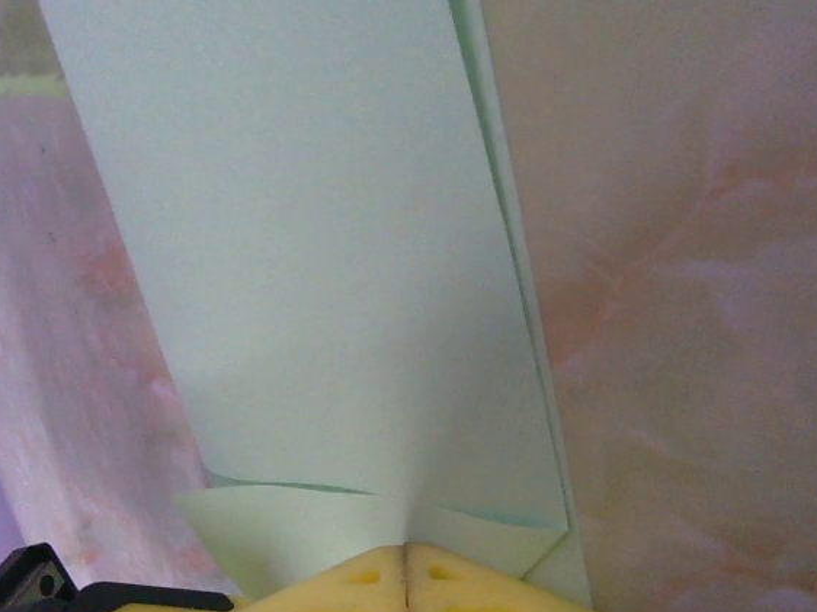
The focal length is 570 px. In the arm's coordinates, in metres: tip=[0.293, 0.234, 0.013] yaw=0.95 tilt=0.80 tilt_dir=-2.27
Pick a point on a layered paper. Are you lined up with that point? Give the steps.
Layered paper: pixel (319, 262)
Spot straight below the gripper: (417, 563)
Error right in the picture ~ -0.018 m
Error up in the picture ~ 0.049 m
Picture right, in the arm's axes = (cos(yaw), sin(yaw)) = (cos(0.95), sin(0.95)) = (0.582, 0.813)
Picture up, in the arm's axes = (-sin(yaw), cos(yaw)) = (-0.813, 0.582)
Move = error right * picture right + error up * picture up = -0.018 * (0.582, 0.813) + 0.049 * (-0.813, 0.582) = (-0.050, 0.014) m
Goal = tip + move = (0.293, 0.234) + (-0.050, 0.014) = (0.243, 0.248) m
Distance to move = sqrt((-0.050)**2 + 0.014**2) = 0.052 m
Lined up (within 0.02 m)? 0.052 >= 0.02, so no
